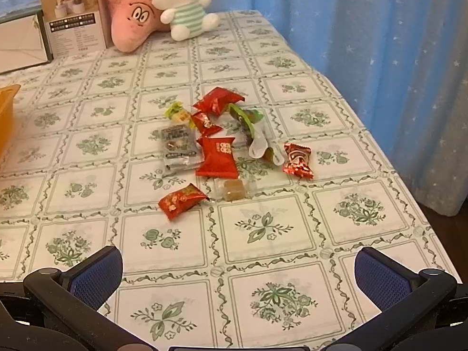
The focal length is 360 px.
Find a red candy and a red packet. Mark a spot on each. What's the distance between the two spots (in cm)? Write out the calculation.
Red candy: at (214, 102), depth ≈ 48.5 cm
Red packet: at (217, 149), depth ≈ 40.5 cm
Gap across the image ≈ 6.9 cm
Depth gap = 48.5 - 40.5 = 8.0 cm
Distance = sqrt(gap across the image^2 + depth gap^2) = sqrt(6.9^2 + 8.0^2) = 10.6 cm
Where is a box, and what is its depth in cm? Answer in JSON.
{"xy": [76, 16], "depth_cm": 67.6}
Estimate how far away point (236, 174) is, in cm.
40.2
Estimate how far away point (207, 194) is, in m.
0.385
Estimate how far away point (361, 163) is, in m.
0.412
